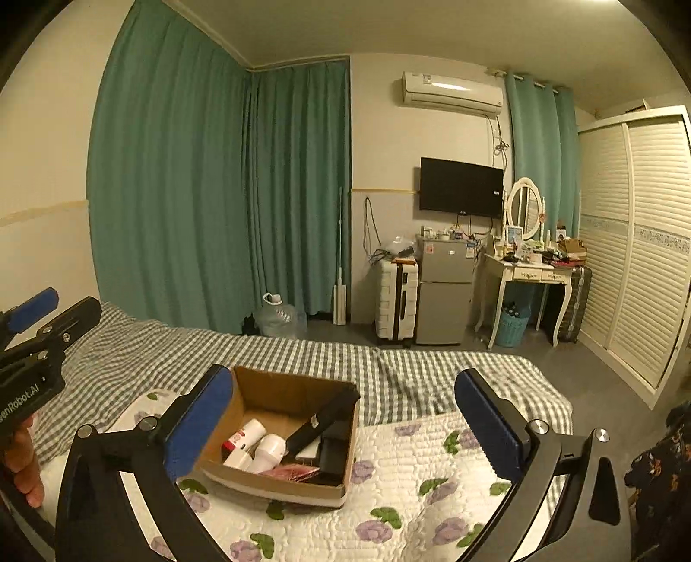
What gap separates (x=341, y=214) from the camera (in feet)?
7.106

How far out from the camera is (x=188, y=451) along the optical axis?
64mm

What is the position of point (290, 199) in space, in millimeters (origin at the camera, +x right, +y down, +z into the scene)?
(-474, -779, 2151)

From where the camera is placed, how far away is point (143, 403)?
1.288 ft

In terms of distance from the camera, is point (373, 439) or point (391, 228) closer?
point (373, 439)

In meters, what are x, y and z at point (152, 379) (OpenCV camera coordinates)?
(-0.434, 0.200, 0.460)

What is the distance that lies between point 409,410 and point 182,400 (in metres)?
0.451

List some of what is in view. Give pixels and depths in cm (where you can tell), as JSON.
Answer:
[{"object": "open cardboard box", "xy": [277, 389], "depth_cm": 42.8}, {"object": "red cap", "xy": [228, 447], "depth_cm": 34.0}, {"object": "black case", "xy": [333, 452], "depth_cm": 35.1}, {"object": "white rounded bottle", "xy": [268, 452], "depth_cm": 34.1}, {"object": "flowered quilt", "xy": [432, 476], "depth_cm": 32.7}, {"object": "water jug", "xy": [279, 320]}]

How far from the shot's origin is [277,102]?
1.920 m

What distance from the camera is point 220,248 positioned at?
180.7 centimetres

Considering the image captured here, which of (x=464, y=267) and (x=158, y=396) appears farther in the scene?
(x=464, y=267)

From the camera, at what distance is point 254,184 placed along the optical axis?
2.107 meters

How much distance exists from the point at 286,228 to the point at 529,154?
227.5 centimetres

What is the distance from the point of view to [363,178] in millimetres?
2033

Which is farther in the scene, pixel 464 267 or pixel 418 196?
pixel 418 196

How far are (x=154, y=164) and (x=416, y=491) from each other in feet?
5.375

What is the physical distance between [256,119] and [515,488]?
8.613 ft

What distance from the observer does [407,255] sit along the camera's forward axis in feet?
5.968
